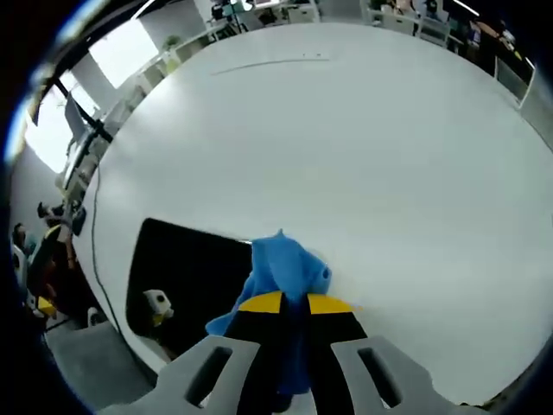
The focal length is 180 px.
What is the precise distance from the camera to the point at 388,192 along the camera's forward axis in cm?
14.7

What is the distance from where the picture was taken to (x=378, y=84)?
212 millimetres

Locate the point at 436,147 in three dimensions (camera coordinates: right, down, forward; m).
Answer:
(0.180, -0.077, 0.153)

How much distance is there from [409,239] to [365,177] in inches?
2.73

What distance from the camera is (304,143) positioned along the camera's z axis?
184mm

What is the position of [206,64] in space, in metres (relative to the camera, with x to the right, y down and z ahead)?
(-0.268, -0.495, 0.419)

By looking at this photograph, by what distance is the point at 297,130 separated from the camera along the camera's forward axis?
19.4cm

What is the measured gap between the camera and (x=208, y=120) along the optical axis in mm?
243

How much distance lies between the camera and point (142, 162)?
0.829ft

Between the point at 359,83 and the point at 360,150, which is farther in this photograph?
the point at 359,83

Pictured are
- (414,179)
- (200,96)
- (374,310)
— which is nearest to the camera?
(374,310)

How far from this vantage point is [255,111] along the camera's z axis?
225 mm

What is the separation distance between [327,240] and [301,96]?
0.203 metres

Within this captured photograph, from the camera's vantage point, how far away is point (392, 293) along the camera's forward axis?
0.115 meters

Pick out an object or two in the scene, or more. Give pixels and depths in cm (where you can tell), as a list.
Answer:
- blue cleaning cloth [281,272]: 10.9 cm
- dark rectangular mirror [186,272]
- white round table [363,147]: 16.9 cm

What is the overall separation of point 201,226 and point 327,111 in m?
0.197

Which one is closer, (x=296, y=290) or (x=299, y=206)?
(x=296, y=290)

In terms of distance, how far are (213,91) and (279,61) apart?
6.06 inches
